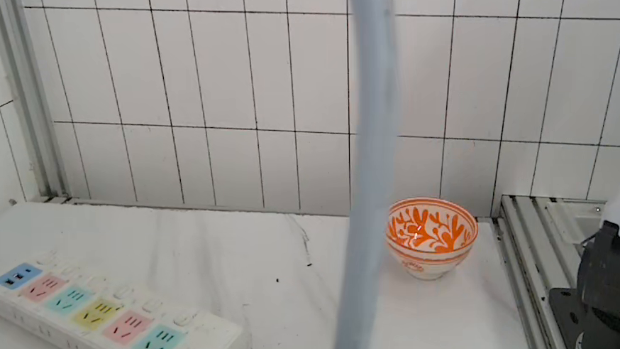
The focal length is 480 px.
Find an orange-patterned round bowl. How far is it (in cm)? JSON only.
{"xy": [433, 229], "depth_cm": 59.5}
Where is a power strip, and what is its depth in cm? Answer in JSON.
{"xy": [163, 345], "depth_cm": 43.2}
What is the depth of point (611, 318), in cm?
40.7
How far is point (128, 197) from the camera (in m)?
0.768
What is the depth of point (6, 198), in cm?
68.2
